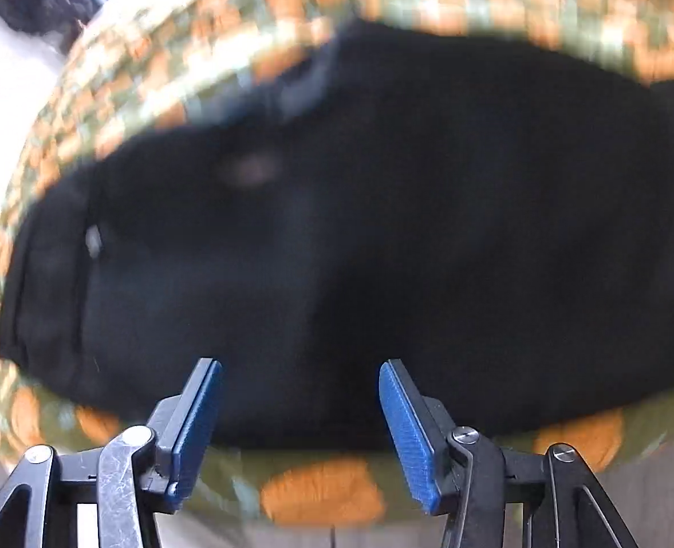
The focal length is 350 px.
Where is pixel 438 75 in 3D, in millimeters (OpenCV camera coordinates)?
(57, -104, 162)

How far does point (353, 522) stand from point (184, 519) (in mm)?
89

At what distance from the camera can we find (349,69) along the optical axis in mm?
167

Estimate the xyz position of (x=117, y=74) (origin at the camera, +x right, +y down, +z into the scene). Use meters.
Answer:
(-0.264, -0.252, 0.326)

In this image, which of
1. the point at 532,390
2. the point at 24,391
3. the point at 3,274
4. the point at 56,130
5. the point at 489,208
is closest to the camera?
the point at 532,390

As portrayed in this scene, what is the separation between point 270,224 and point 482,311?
0.095 metres

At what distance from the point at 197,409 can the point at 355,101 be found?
0.151m

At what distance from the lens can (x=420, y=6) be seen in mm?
216

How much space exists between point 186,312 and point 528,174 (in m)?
0.164

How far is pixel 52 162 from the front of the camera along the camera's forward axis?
0.300 m

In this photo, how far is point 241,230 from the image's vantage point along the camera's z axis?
0.155m

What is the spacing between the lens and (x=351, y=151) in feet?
0.505

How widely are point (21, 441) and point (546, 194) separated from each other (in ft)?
1.108

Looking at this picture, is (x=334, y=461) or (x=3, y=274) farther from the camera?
(x=3, y=274)

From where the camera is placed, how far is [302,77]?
17.6 centimetres

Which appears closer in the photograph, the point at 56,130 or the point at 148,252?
the point at 148,252

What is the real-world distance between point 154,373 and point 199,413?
2.87 inches

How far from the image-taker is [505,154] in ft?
0.465

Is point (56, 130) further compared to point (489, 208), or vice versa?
point (56, 130)

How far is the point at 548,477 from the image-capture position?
0.062 m

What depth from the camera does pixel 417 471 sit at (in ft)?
0.248

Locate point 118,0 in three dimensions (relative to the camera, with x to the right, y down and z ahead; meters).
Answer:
(-0.504, -0.676, 0.541)

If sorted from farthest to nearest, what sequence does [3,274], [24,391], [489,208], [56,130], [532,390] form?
[56,130] > [3,274] > [24,391] > [489,208] > [532,390]
